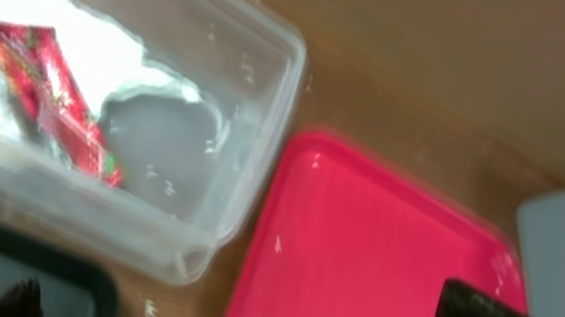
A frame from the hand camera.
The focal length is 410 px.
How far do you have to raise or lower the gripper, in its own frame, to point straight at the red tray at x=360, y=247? The gripper should go 168 millimetres down.
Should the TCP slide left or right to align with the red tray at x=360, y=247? right
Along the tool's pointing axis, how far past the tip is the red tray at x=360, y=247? Still 230 millimetres.
